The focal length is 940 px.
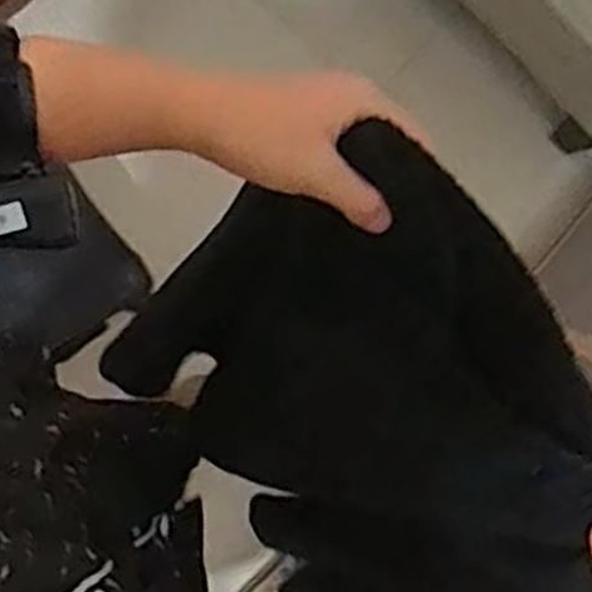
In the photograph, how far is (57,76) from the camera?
413 millimetres

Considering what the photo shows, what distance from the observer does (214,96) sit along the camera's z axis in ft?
1.406

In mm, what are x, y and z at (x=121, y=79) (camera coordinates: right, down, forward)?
(-77, -96, 417)

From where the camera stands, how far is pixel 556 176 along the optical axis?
1483mm

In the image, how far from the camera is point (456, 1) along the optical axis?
1465 mm

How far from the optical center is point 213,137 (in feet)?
1.419

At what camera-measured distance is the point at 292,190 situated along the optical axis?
0.447 meters

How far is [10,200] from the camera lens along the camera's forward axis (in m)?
0.420

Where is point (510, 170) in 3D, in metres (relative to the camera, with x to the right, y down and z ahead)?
(0.350, -0.205, 1.511)

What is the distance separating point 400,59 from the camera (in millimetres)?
1517

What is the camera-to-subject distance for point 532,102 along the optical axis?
4.879 ft

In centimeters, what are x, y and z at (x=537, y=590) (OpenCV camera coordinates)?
(12.2, 14.8, 46.8)
